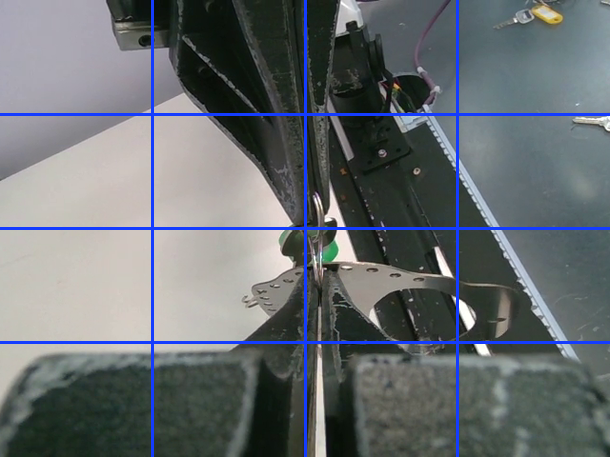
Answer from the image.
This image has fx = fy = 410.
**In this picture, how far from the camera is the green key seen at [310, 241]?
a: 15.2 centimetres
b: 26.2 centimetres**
a: 15.2 centimetres

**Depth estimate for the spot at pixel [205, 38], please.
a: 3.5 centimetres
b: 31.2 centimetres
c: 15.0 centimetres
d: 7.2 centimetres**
c: 15.0 centimetres

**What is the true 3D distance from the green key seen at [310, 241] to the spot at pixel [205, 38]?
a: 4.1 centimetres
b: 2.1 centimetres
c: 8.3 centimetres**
c: 8.3 centimetres

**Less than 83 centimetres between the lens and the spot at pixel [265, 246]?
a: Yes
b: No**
a: Yes

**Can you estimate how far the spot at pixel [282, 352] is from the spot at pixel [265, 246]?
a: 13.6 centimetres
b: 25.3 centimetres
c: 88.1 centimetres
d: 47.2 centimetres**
d: 47.2 centimetres

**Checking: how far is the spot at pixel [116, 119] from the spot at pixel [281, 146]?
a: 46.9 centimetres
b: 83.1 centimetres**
b: 83.1 centimetres

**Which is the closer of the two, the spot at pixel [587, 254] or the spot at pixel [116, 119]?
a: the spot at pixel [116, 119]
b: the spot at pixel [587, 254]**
b: the spot at pixel [587, 254]

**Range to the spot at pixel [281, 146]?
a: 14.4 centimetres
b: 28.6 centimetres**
a: 14.4 centimetres

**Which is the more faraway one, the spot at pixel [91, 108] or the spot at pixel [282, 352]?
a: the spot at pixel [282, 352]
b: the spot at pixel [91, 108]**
b: the spot at pixel [91, 108]

